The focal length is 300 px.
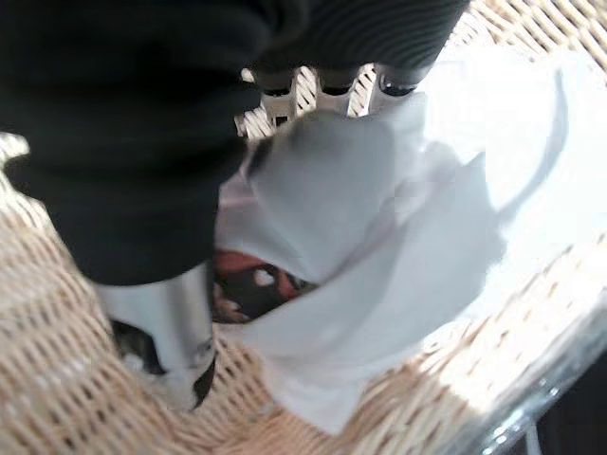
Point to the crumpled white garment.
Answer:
(380, 256)

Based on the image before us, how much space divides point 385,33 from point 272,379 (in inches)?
6.09

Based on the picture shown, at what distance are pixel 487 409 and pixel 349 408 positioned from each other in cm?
6.5

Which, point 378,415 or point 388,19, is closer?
point 388,19

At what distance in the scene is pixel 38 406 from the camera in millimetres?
180

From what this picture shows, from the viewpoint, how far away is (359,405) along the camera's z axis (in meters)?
0.17

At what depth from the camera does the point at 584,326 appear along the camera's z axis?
144mm

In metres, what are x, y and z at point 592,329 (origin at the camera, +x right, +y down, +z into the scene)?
(0.147, 0.042, 0.144)

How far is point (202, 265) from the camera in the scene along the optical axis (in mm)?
85

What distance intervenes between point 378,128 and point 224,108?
0.08 metres

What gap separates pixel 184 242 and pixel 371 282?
0.260 ft

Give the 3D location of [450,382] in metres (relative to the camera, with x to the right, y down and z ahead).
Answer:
(0.082, 0.072, 0.153)

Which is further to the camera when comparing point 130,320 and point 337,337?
point 337,337

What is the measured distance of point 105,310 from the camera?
8.7 cm

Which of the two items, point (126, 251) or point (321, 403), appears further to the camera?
point (321, 403)

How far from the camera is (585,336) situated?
0.471 ft

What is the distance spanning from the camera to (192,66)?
53 millimetres

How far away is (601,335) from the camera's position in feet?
0.47
